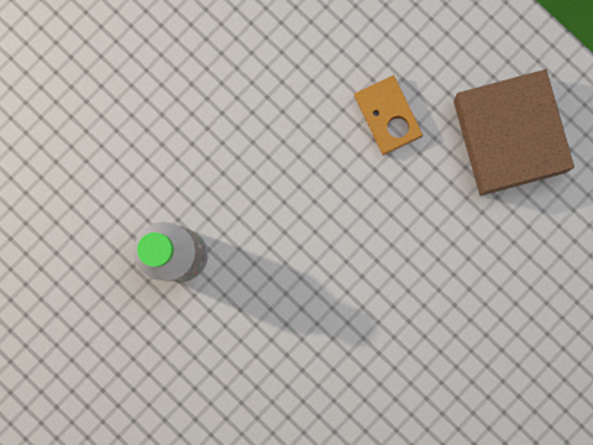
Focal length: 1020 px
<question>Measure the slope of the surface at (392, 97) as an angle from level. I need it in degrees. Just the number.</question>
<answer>0</answer>
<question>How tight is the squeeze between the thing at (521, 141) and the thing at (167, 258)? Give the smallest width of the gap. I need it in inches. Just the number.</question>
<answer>11.0</answer>
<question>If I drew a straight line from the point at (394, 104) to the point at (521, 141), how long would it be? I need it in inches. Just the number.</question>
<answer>5.2</answer>
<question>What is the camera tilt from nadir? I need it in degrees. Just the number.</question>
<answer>6</answer>
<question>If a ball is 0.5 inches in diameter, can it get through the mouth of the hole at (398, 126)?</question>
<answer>Yep</answer>
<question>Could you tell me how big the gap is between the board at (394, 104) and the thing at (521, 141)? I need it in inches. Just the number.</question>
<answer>1.6</answer>
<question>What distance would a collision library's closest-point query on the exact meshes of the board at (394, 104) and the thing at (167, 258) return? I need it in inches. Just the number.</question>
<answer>7.8</answer>
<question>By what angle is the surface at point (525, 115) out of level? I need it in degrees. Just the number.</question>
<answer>0</answer>
